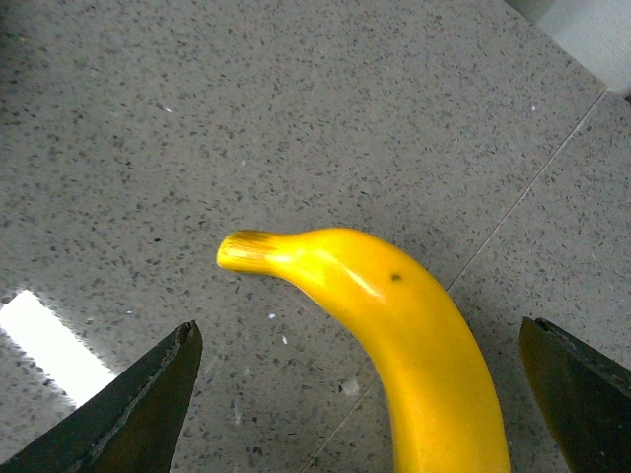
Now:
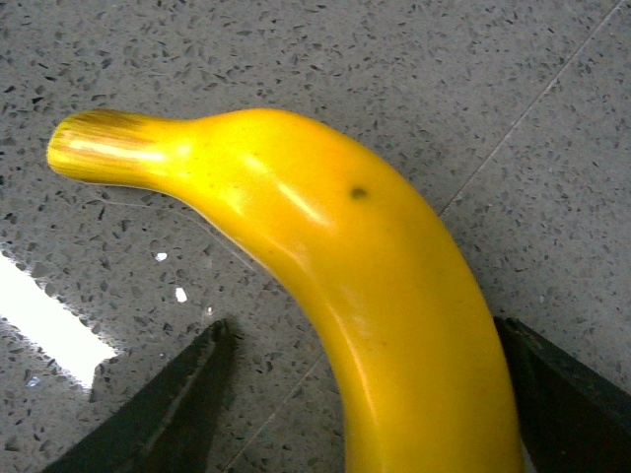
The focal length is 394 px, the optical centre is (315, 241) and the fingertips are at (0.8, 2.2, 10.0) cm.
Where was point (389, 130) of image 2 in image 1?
[413, 230]
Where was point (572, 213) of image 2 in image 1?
[548, 282]
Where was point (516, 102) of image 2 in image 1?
[500, 206]
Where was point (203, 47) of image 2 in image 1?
[294, 185]
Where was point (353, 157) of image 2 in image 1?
[392, 256]
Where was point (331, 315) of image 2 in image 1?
[380, 349]
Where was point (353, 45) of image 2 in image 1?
[387, 176]
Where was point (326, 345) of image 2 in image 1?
[378, 368]
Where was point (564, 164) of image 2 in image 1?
[540, 247]
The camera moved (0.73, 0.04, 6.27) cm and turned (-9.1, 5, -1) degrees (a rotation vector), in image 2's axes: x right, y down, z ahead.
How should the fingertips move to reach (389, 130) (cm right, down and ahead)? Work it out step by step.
Same point in image 1: (413, 230)
Lens distortion: small
Corrected for the turn = (413, 230) rotated by (9.1, -5, 1) degrees = (379, 169)
Shift in y = 169 - 130 = 39 px
Pixels from centre = 169 - 241 = -72 px
Depth = (focal length × move down - pixels from centre × move ahead) / shift = (394 × 0.04 - (-72) × 6.27) / 39 = (15.76 - (-451.44)) / 39 = 467.2 / 39 = 12.0 cm
Right of the camera = (x - centre x) × depth / focal length = (389 - 315) × 12.0 / 394 = 2.3 cm
Down from the camera = (y - centre y) × depth / focal length = (130 - 241) × 12.0 / 394 = -3.4 cm
Offset = (right, down, depth) - fingertips = (2.3, -3.4, 12.0) - (0.8, 2.2, 10.0) = (1.5, -5.6, 2.0) cm
Would the fingertips close on that exact spot? no
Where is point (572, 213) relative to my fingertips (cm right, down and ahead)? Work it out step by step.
Same point in image 1: (548, 282)
Lens distortion: small
Corrected for the turn = (548, 282) rotated by (9.1, -5, 1) degrees = (503, 222)
Shift in x = 503 - 572 = -69 px
Pixels from centre = 503 - 315 = 188 px
Depth = (focal length × move right - pixels from centre × move ahead) / shift = (394 × 0.73 - 188 × 6.27) / (-69) = (287.62 - 1178.76) / (-69) = -891.14 / (-69) = 12.9 cm
Right of the camera = (x - centre x) × depth / focal length = (572 - 315) × 12.9 / 394 = 8.4 cm
Down from the camera = (y - centre y) × depth / focal length = (213 - 241) × 12.9 / 394 = -0.9 cm
Offset = (right, down, depth) - fingertips = (8.4, -0.9, 12.9) - (0.8, 2.2, 10.0) = (7.6, -3.1, 2.9) cm
Would the fingertips close on that exact spot? no
